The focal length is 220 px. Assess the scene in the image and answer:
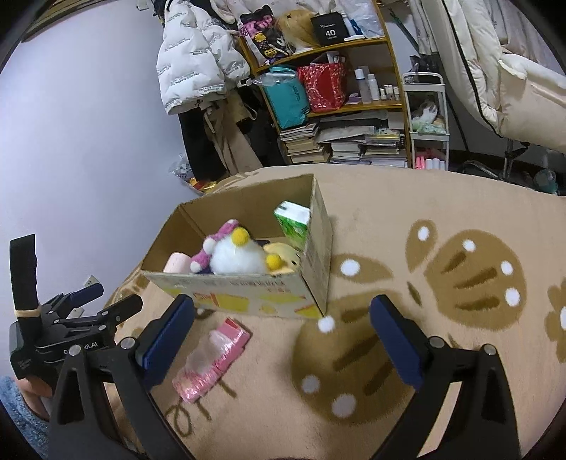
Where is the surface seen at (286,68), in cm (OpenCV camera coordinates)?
(1.8, -80.9, 83.5)

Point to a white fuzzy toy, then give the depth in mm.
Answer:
[239, 260], 196 mm

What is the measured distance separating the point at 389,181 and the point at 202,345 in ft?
1.414

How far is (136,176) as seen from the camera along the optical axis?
1.031 metres

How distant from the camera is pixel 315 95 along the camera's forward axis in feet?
2.927

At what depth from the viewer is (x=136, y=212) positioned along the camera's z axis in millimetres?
1079

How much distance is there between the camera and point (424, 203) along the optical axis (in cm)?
31.5

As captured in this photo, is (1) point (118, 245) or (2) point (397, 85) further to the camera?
(1) point (118, 245)

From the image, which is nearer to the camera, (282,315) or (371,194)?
(282,315)

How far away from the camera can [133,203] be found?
1.054 meters

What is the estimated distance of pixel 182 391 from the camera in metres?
0.209

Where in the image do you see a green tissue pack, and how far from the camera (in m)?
[294,223], 0.266 m

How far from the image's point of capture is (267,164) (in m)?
1.323

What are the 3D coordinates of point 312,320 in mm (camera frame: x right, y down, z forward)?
(37, 105, 253)

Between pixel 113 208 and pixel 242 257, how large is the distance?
3.945 feet

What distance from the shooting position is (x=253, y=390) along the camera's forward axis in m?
0.209

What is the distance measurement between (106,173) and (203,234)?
1009 mm

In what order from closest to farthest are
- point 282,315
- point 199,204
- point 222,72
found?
1. point 282,315
2. point 199,204
3. point 222,72

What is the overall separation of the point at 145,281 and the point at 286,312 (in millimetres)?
364
